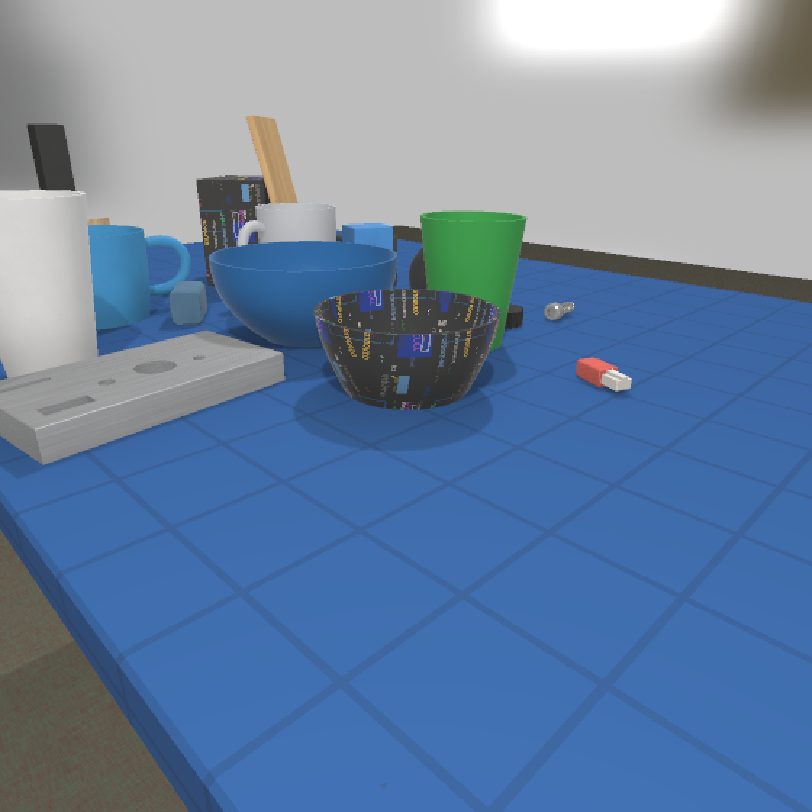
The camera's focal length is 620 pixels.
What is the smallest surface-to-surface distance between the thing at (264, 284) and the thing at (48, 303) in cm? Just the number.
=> 8.1
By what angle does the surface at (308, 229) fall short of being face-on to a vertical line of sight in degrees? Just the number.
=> 89
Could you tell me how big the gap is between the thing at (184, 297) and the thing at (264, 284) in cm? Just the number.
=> 3.3
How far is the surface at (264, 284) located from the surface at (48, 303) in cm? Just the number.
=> 13.1
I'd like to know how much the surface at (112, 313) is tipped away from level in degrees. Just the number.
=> 82
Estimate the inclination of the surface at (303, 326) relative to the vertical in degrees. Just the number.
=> 38
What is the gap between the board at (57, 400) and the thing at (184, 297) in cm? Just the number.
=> 8.8
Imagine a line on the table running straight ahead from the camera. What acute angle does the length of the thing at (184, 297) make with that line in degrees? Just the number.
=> 11
